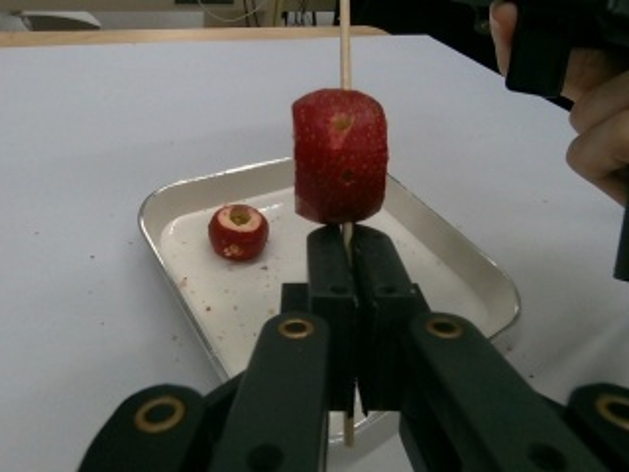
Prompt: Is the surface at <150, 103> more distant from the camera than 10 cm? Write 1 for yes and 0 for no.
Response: 1

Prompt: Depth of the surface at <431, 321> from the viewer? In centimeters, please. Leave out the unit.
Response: 7.1

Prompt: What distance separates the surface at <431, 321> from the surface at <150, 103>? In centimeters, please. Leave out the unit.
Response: 30.6

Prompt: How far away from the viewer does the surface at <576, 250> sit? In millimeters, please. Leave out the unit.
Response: 281

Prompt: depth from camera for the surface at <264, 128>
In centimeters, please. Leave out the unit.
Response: 31.9

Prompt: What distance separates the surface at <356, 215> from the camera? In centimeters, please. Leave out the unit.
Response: 9.1

